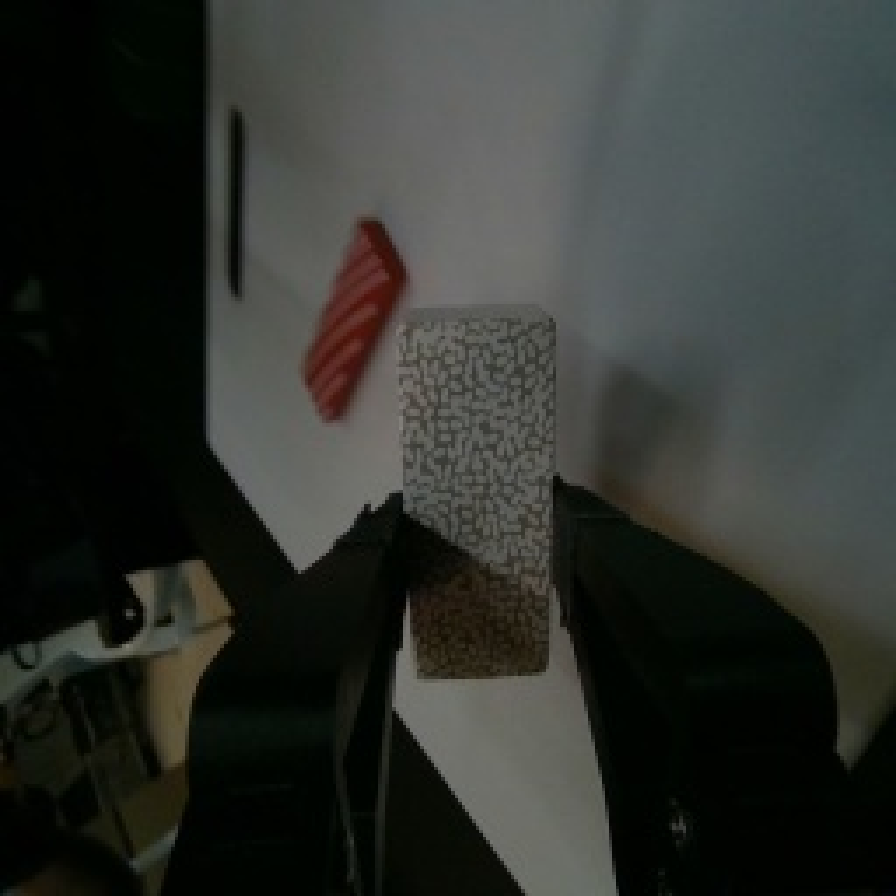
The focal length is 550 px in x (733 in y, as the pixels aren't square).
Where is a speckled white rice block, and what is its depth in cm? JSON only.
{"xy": [477, 386], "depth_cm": 12.1}
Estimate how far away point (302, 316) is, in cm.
24.9
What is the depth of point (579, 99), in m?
0.139
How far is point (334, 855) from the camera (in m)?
0.076
